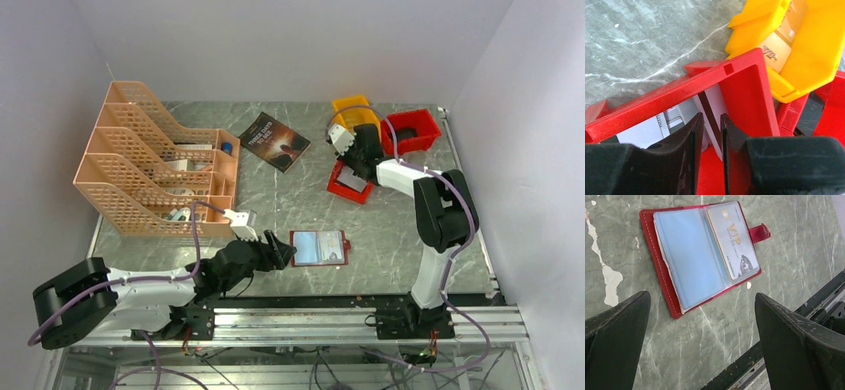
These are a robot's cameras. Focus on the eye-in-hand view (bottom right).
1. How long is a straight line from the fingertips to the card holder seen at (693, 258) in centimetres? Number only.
9.2
